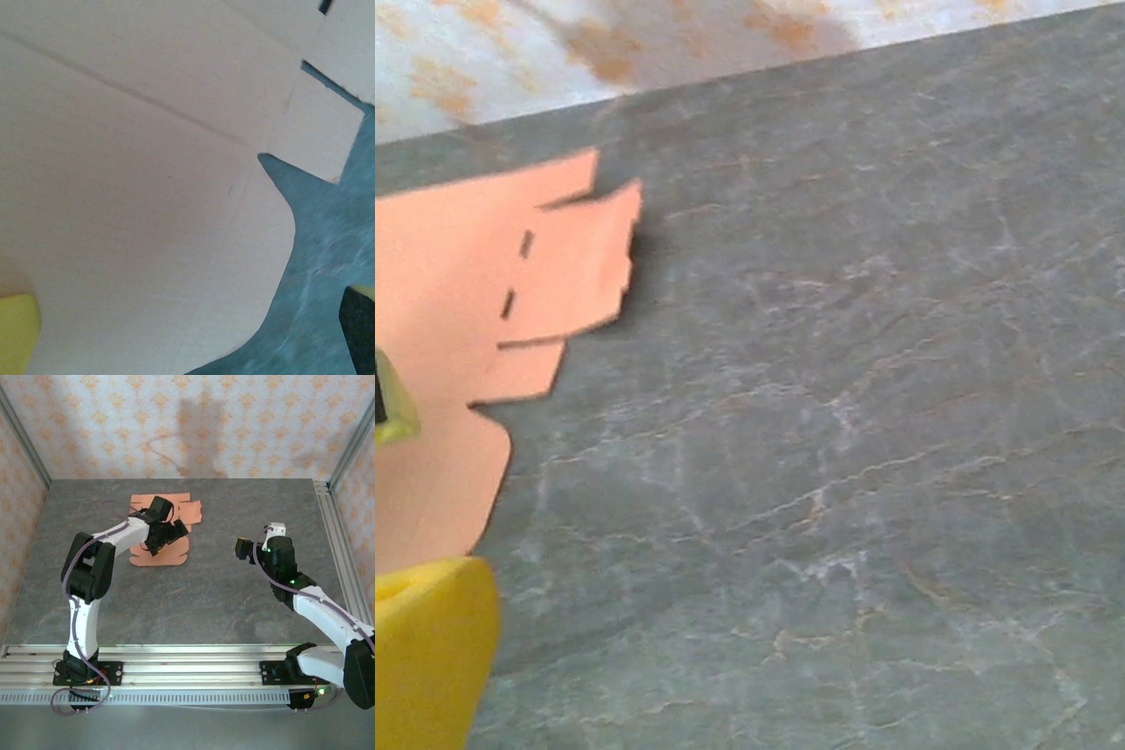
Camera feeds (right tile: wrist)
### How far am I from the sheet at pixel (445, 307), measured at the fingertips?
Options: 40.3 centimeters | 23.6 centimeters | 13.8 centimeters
40.3 centimeters

